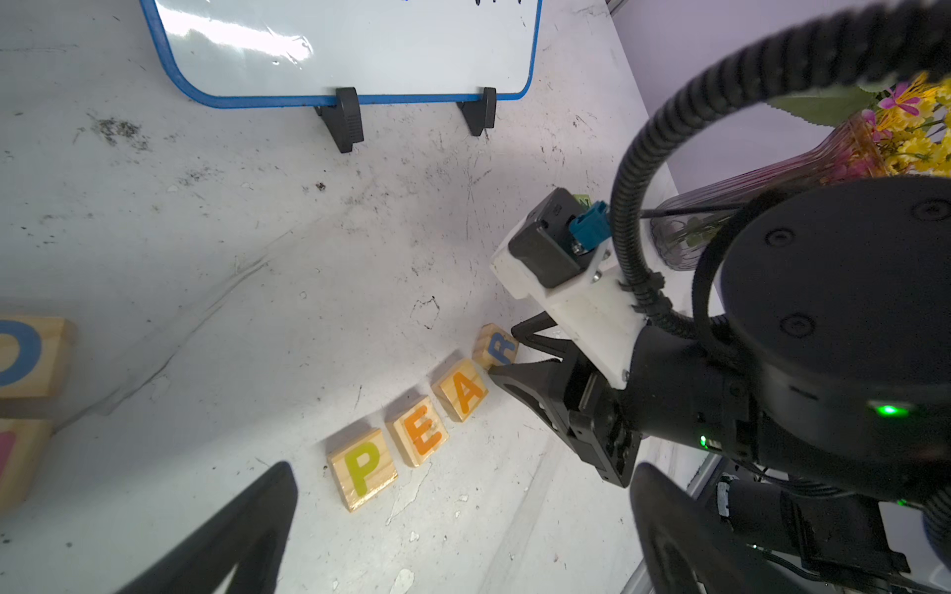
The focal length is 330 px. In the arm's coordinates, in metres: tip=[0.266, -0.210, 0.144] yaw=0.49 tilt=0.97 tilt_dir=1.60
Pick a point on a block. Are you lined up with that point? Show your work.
Block: pixel (361, 463)
Going straight down, the gripper lands at: (356, 457)
Gap right in the image ≈ 0.004 m
Gap up in the image ≈ -0.003 m
Image right, in the arm's axes = (cos(yaw), sin(yaw)) = (cos(0.49), sin(0.49)) = (0.882, 0.471)
Image up, in the arm's axes = (-sin(yaw), cos(yaw)) = (-0.471, 0.882)
Move = gap right × image right + gap up × image up = 0.004 × (0.882, 0.471) + (-0.003) × (-0.471, 0.882) = (0.005, -0.001) m
Target = tip + move = (0.266, -0.210) + (0.005, -0.001) = (0.271, -0.211) m
Distance to move = √(0.005² + (-0.001)²) = 0.005 m
Lined up (within 0.02 m)? 0.005 < 0.02, so yes
